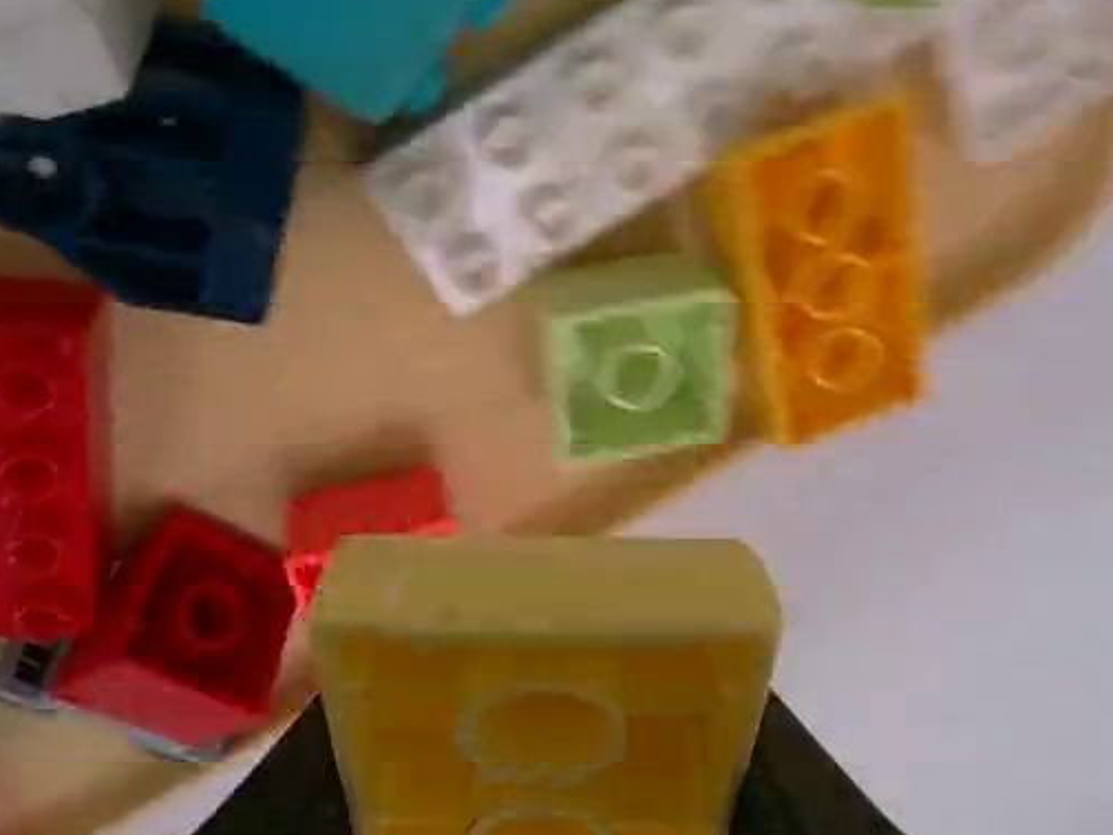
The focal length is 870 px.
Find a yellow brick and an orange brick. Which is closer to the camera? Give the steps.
Yellow brick: pixel (550, 705), depth ≈ 6.6 cm
Orange brick: pixel (829, 275), depth ≈ 16.2 cm
Depths: 6.6 < 16.2
Answer: yellow brick
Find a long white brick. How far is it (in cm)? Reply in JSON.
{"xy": [584, 131], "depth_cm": 14.6}
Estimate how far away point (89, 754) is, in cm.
20.3
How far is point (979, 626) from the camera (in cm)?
26.4
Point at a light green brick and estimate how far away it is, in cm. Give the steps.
Position in the image: (637, 356)
Edges: (618, 262), (657, 452)
Apparent size = √((657 - 618)² + (452 - 262)²) = 194 px
Actual size ≈ 3.7 cm
Depth = focal length · actual size / apparent size = 870 · 3.7 / 194 = 16.6 cm
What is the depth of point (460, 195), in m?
0.15
